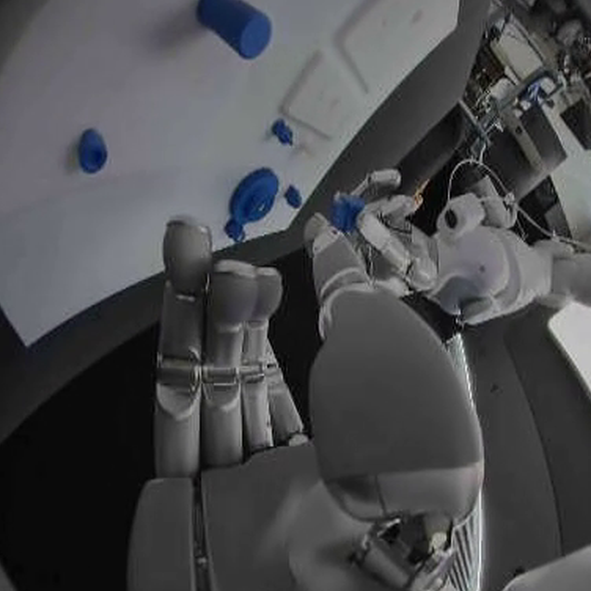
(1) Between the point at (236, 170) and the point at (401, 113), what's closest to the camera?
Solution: point at (236, 170)
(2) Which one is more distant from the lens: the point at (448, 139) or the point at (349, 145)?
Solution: point at (448, 139)
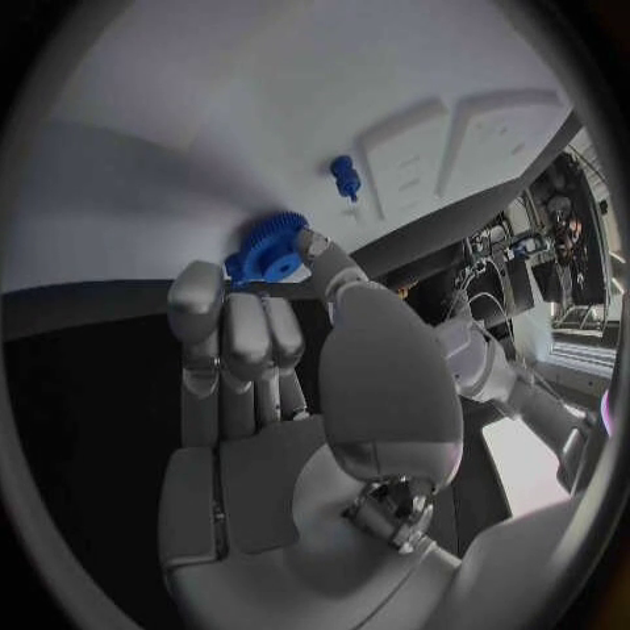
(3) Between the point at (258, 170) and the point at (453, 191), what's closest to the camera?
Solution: point at (258, 170)
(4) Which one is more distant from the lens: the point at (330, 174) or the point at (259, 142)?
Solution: point at (330, 174)
